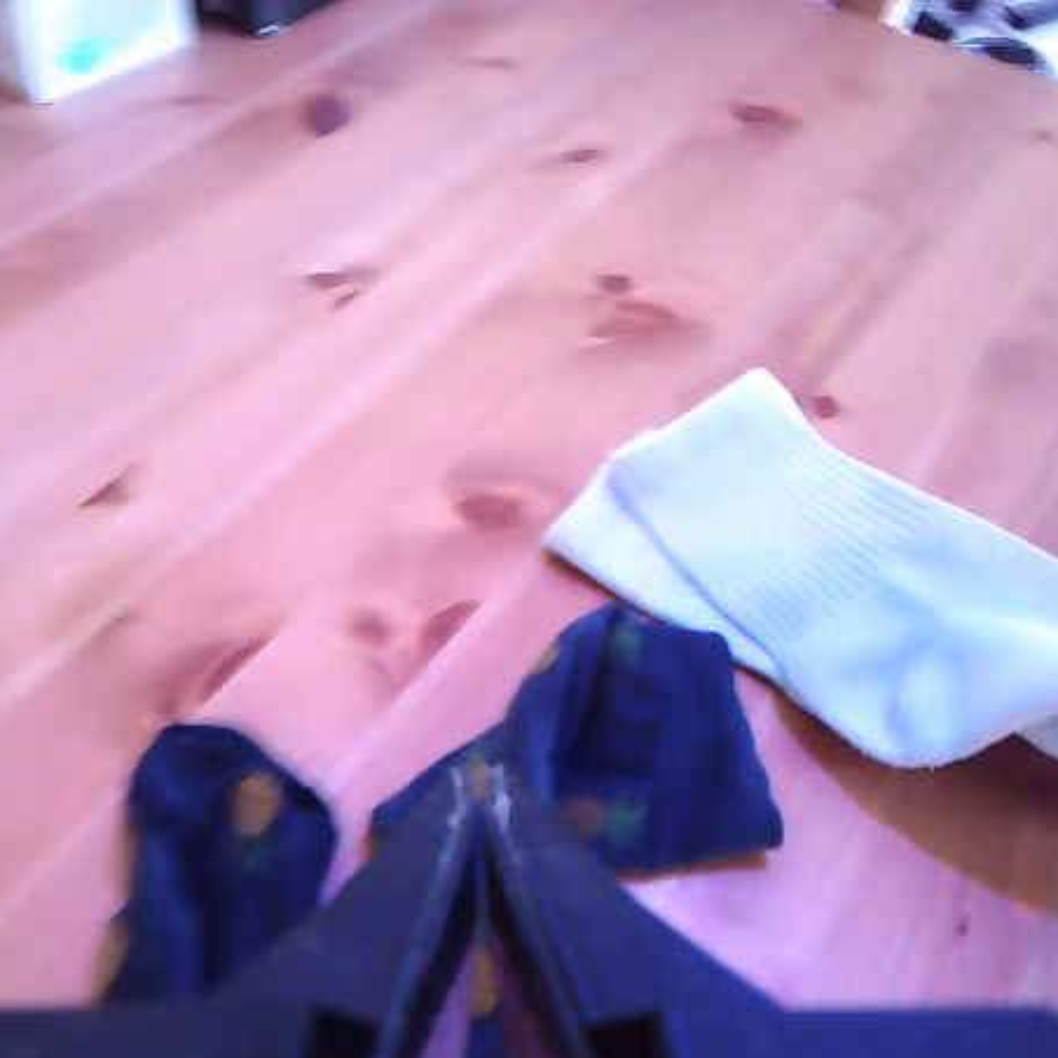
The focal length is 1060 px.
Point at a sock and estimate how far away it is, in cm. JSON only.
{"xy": [925, 630], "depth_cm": 30.8}
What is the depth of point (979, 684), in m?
0.290
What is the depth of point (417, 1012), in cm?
8.8
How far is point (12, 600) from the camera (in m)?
0.351
